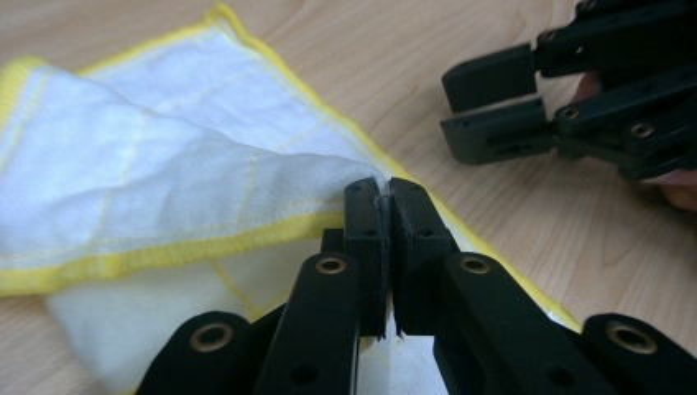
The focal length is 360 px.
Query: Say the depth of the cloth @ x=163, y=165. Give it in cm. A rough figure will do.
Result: About 13 cm
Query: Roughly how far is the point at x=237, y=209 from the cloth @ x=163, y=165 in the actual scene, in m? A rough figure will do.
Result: About 0.04 m
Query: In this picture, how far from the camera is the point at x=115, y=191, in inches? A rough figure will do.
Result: About 5 in
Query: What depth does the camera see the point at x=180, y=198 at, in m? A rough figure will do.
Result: About 0.12 m
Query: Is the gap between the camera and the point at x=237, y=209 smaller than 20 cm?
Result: Yes
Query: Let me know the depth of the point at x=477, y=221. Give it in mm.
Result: About 164 mm
